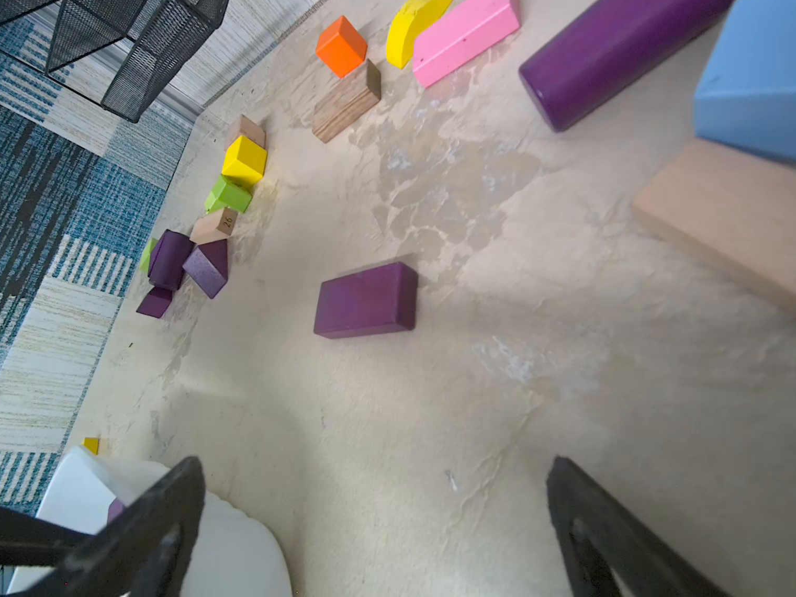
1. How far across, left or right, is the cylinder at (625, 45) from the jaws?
About 0.085 metres right, I think.
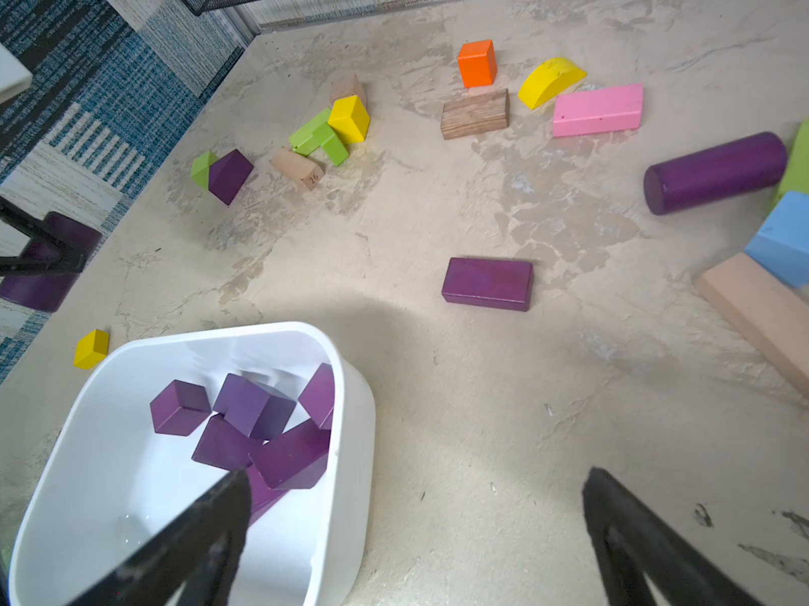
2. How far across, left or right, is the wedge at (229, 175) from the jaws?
About 0.229 metres left, I think.
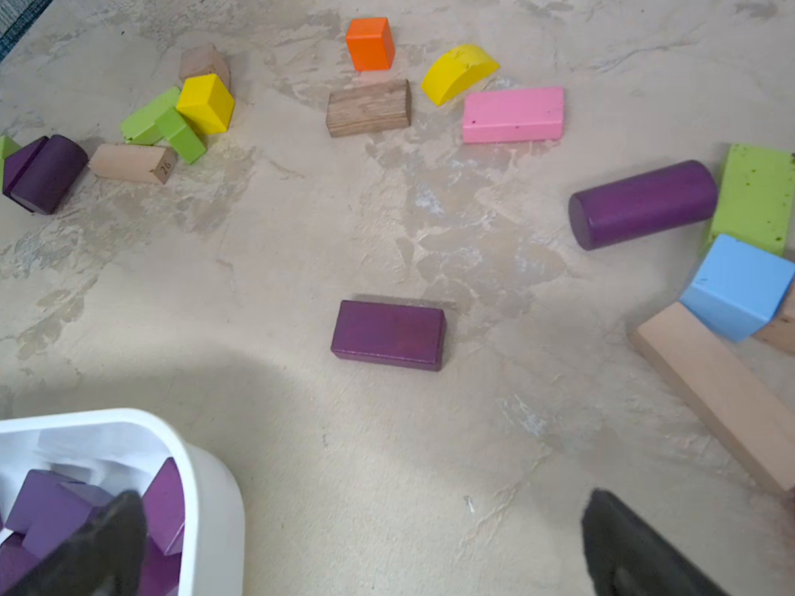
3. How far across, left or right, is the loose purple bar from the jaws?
About 0.010 metres right, I think.
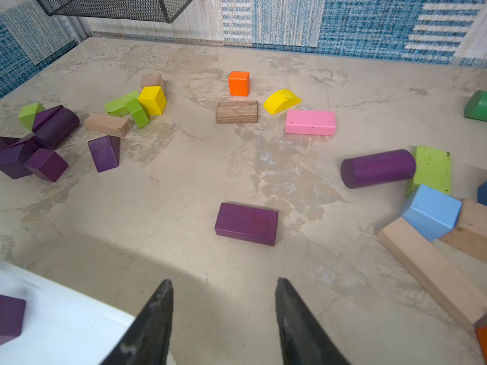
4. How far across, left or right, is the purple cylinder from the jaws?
About 0.151 metres right, I think.
